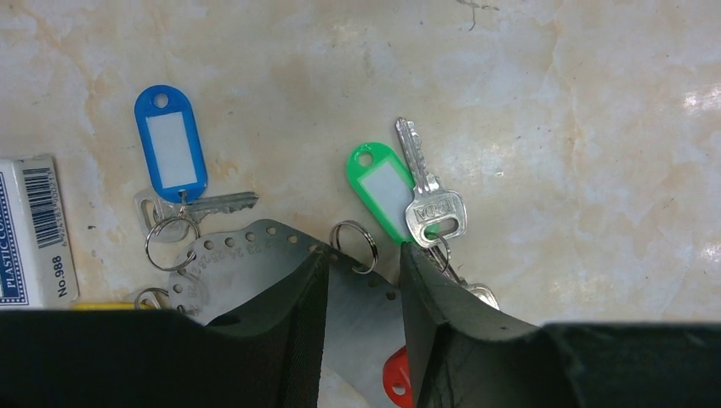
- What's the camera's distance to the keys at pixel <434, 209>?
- 151 mm
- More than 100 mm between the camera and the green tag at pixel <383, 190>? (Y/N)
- Y
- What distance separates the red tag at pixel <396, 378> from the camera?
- 163 mm
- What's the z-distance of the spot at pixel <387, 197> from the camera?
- 149 mm
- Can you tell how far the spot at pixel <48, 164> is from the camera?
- 155 mm
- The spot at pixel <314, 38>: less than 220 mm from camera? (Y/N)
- Y
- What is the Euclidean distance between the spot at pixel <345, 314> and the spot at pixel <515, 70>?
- 122 mm
